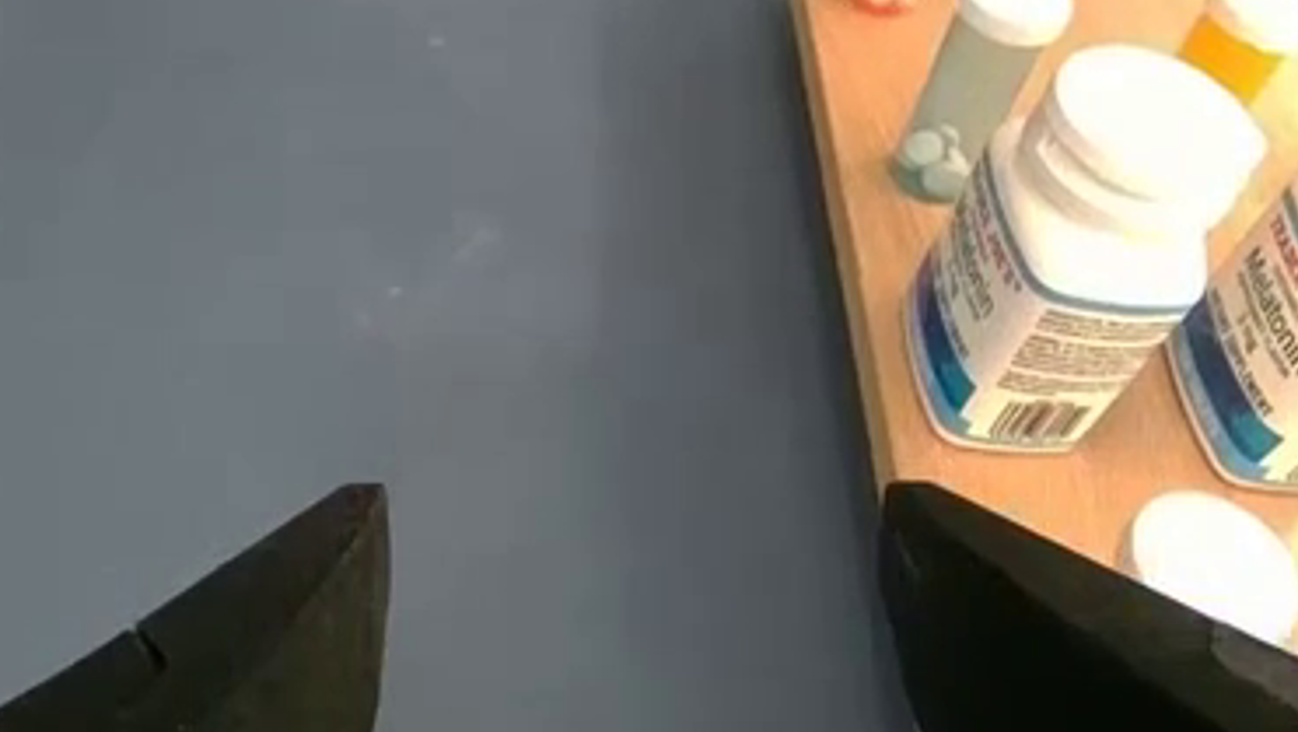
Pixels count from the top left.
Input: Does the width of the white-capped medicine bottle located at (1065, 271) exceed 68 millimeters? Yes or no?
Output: no
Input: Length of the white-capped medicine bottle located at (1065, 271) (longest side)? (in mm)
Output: approx. 91 millimeters
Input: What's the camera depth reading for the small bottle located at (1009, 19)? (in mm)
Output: approx. 268 millimeters
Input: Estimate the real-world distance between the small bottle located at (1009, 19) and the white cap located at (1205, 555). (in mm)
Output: approx. 141 millimeters
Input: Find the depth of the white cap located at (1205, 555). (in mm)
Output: approx. 181 millimeters
